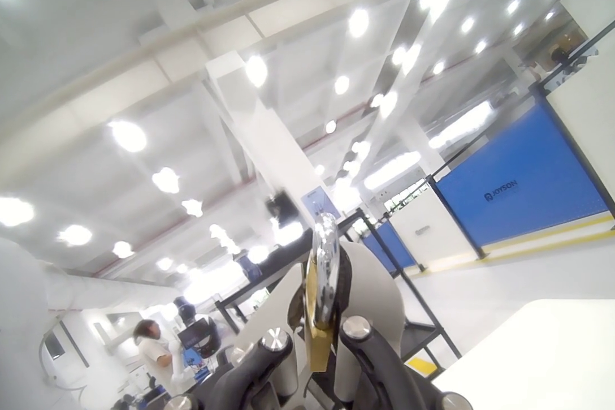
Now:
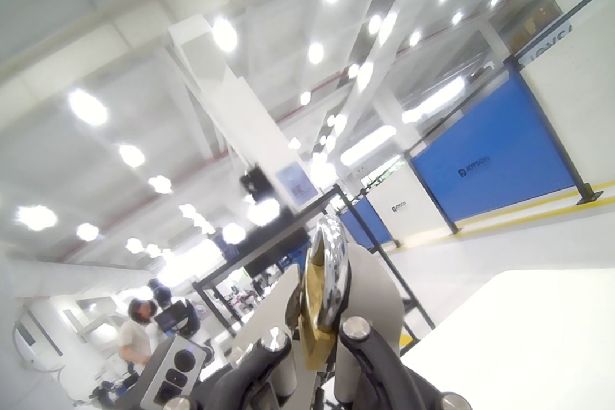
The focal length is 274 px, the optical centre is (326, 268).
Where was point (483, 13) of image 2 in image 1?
[507, 41]
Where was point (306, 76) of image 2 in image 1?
[332, 106]
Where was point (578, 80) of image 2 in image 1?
[607, 103]
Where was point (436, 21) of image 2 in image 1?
[460, 51]
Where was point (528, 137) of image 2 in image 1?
[556, 161]
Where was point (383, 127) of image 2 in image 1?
[407, 153]
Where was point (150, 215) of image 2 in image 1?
[181, 235]
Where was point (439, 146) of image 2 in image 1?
[463, 170]
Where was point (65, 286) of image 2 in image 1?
[98, 300]
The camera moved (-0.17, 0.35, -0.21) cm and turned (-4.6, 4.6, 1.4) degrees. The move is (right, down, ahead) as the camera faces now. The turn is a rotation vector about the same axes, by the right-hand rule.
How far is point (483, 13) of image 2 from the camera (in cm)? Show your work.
Same point in image 1: (507, 41)
Lens distortion: too large to triangulate
Depth by eye: about 501.1 cm
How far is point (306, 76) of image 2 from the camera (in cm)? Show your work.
Same point in image 1: (332, 106)
Lens distortion: small
Without the rotation = (332, 106) rotated by (4.6, -4.6, -1.4) degrees = (305, 75)
Shift in x = 305 - 306 = -1 px, too small to triangulate
Depth by eye: about 473.4 cm
